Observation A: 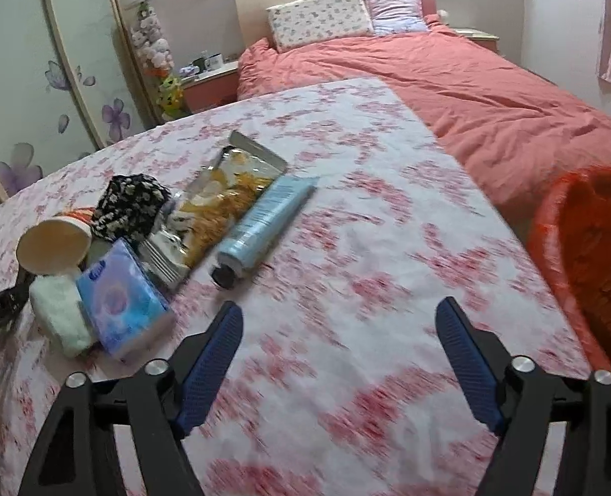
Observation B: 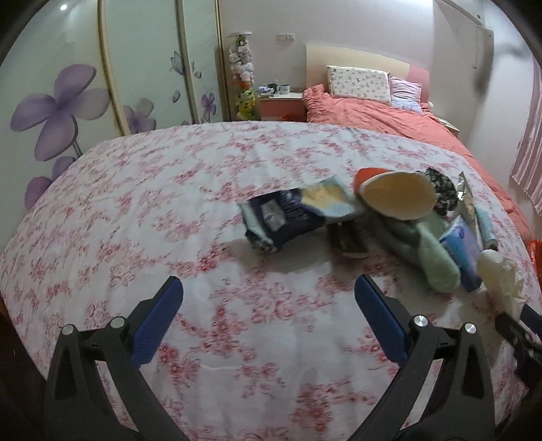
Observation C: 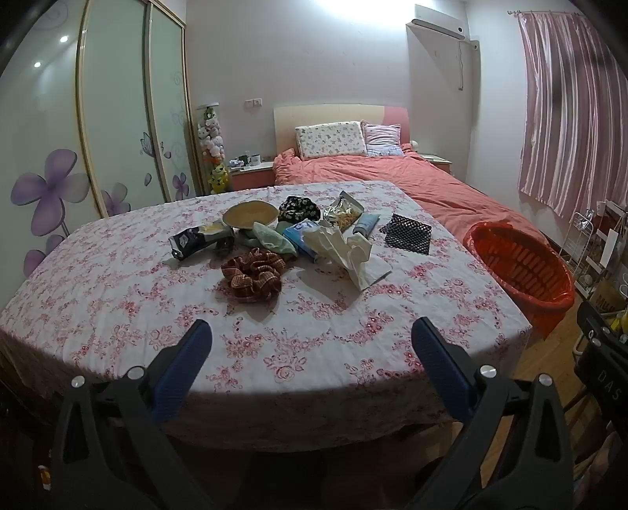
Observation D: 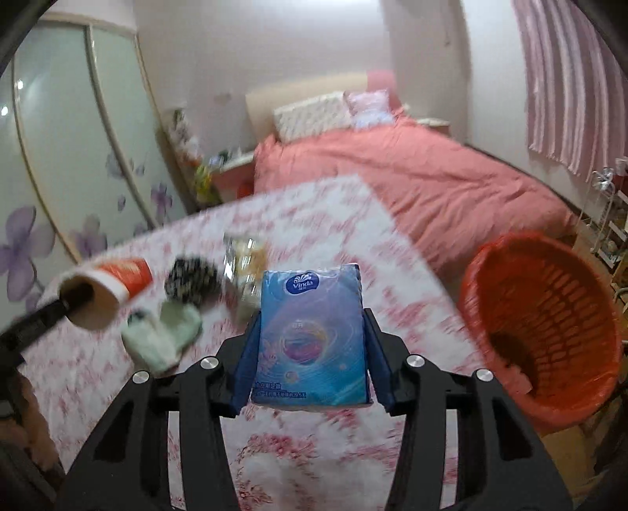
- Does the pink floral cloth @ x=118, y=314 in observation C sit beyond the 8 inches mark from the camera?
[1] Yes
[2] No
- 1
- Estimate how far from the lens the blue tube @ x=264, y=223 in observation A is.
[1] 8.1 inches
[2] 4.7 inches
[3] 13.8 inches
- 1
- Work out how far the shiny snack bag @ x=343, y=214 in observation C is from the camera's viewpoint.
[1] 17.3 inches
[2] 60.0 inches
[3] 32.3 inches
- 1
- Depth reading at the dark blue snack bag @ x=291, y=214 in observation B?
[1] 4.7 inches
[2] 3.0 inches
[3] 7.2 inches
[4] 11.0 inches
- 3
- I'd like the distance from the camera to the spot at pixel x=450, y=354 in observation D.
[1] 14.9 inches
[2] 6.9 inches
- 2
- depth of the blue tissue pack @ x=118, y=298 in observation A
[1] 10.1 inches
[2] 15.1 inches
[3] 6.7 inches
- 3
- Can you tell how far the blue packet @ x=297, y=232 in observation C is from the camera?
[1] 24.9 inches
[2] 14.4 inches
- 2
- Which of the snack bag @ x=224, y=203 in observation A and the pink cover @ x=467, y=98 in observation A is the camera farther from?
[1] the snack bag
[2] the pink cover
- 2
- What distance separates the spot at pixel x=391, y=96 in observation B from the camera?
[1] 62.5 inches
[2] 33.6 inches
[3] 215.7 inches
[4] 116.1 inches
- 1
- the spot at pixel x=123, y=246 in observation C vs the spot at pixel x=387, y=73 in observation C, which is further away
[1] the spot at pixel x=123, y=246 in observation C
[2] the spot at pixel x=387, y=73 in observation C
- 2
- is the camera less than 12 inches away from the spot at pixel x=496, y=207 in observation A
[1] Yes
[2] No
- 2
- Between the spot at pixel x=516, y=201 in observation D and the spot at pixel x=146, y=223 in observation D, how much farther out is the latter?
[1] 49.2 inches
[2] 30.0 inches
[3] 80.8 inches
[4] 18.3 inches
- 2
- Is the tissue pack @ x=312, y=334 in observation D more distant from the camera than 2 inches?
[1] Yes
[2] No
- 1
